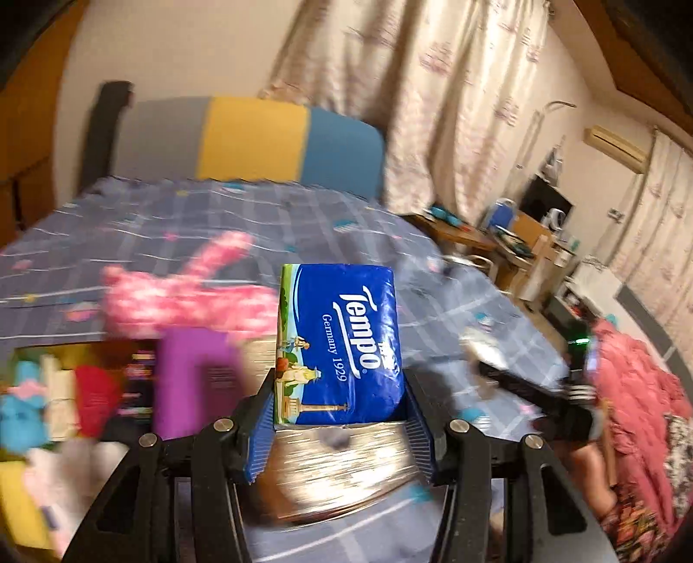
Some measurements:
i need the depth for pixel 278,373
approx. 9.8cm
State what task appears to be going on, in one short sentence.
A gripper is picking up or moving a small packet over a bed with assorted items on it.
camera to pixel 283,194 distance pls
approx. 82.1cm
How much further from the camera does the point at pixel 342,468 appear to be than the blue Tempo tissue pack at pixel 340,342?
approx. 6.2cm
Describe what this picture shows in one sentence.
A black gripper holds a blue Tempo pack above a bed with a checked grey-blue cover, where a fuzzy pink item and a box of assorted things lie, in a bedroom with patterned curtains.
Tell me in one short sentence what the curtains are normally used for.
They are used to cover a window, blocking light and giving privacy.
Determine whether pixel 369,204 or pixel 332,327 is closer to the camera.
pixel 332,327
